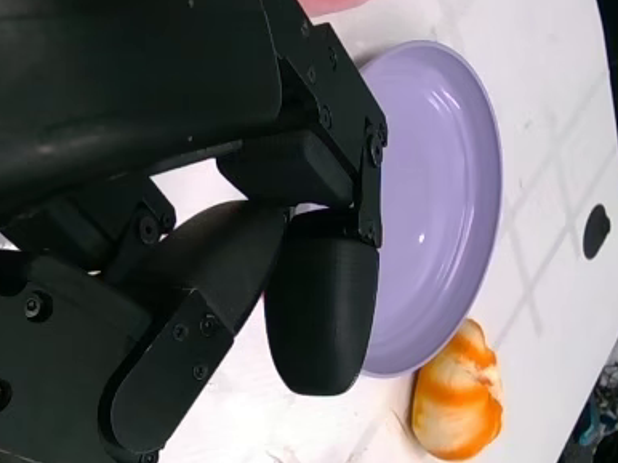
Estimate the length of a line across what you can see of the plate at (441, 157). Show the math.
Real size ≈ 20.4 cm
Edge pixels: (431, 42), (433, 354)
Apparent size = √((433 − 431)² + (354 − 42)²) = 312 px
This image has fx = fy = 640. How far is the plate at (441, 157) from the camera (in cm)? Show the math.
Depth = focal length × real size / apparent size = 640 × 20.4 / 312 = 41.8 cm
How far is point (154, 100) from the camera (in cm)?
7.6
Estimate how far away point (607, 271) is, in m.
0.730
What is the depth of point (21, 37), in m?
0.063
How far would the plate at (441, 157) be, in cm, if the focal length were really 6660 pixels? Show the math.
Depth = focal length × real size / apparent size = 6660 × 20.4 / 312 = 435.5 cm
